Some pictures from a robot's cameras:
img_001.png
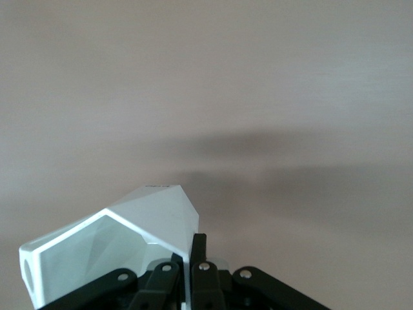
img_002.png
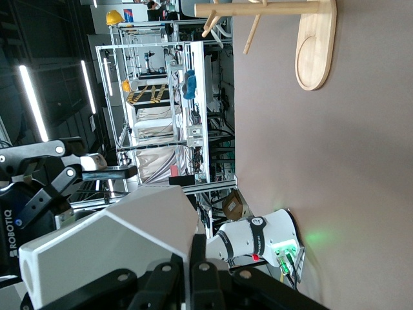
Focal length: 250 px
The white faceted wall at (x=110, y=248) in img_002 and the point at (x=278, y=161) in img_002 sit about 32.3 inches from each other.
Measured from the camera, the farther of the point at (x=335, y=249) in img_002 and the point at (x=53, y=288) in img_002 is the point at (x=335, y=249) in img_002.
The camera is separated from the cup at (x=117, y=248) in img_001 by 7.0 inches.
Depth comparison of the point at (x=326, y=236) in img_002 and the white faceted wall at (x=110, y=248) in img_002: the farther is the point at (x=326, y=236) in img_002.
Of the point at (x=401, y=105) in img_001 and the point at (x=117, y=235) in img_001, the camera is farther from the point at (x=401, y=105) in img_001.
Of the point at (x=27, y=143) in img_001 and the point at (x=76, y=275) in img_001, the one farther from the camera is the point at (x=27, y=143) in img_001.
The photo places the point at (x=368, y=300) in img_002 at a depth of 21.6 inches.
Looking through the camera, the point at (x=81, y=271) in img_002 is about 6.5 inches away.
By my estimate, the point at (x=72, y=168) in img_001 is 16.6 inches from the camera.
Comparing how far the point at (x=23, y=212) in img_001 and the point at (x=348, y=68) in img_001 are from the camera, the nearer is the point at (x=348, y=68) in img_001.
